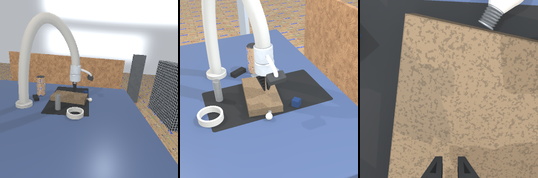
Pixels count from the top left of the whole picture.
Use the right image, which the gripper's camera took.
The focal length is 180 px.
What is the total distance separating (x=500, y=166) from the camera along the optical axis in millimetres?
145

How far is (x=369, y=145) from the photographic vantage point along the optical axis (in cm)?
17.7

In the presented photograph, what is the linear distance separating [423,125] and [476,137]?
0.04 metres

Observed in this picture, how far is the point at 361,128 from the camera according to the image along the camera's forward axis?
0.17 meters

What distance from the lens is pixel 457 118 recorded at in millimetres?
128

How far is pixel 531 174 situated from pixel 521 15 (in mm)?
124

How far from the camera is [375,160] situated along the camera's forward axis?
18.4 centimetres

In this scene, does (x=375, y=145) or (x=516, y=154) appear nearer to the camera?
(x=516, y=154)

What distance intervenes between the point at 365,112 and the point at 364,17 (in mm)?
81

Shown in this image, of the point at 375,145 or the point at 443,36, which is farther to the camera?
the point at 375,145

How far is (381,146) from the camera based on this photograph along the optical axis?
6.98 inches

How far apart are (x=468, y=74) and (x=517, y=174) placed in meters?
0.10

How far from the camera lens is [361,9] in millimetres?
130

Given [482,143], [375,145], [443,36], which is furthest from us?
[375,145]

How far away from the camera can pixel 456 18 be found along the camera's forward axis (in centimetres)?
13.1

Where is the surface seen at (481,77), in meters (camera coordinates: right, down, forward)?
(0.021, -0.007, 0.116)

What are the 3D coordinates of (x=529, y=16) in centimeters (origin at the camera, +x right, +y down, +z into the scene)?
(5.8, -5.2, 13.0)
